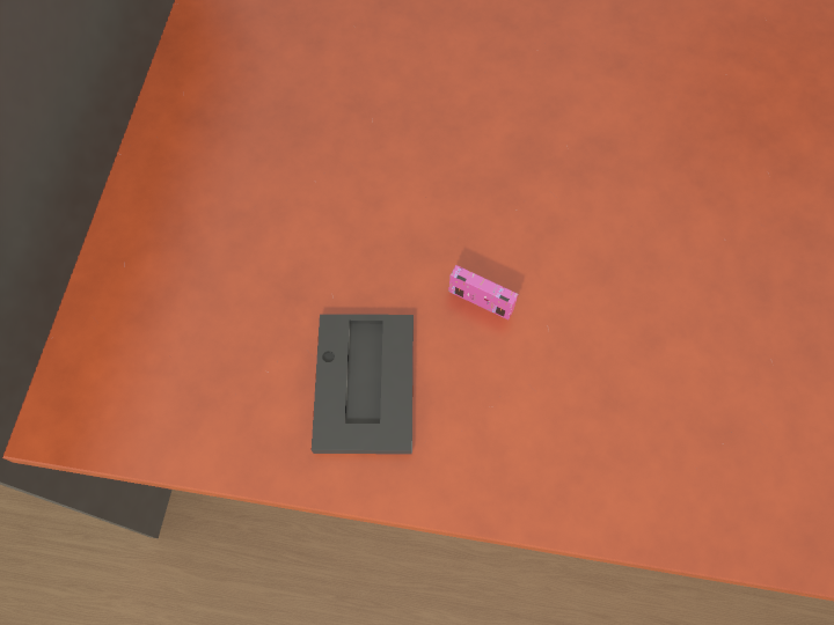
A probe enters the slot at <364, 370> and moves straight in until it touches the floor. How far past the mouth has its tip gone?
Approximately 11 mm.
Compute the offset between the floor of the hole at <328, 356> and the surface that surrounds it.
Approximately 7 mm.
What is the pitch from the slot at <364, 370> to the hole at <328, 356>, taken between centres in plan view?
Approximately 48 mm.
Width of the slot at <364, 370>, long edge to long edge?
Approximately 42 mm.
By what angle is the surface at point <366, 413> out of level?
Approximately 0°.
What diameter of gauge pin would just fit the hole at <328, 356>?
Approximately 15 mm.
